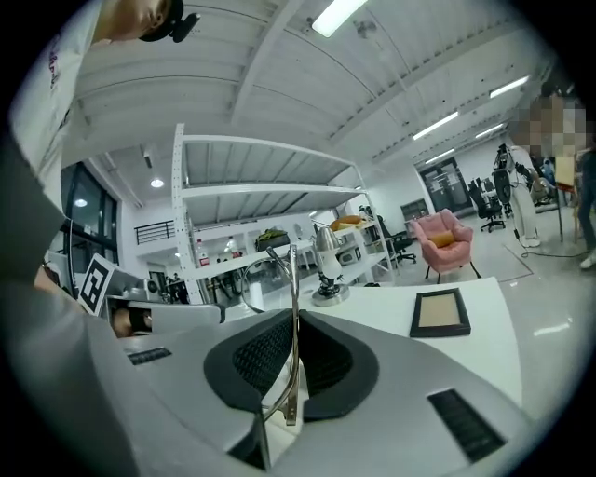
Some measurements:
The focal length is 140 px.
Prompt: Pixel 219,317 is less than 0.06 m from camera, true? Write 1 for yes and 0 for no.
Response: 0

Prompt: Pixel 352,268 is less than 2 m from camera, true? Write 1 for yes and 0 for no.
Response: 1

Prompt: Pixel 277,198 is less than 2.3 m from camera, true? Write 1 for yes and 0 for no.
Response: 1

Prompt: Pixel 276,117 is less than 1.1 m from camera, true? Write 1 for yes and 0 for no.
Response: 0

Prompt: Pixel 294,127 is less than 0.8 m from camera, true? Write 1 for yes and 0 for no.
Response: 0

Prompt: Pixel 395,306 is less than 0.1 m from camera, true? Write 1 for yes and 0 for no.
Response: 0

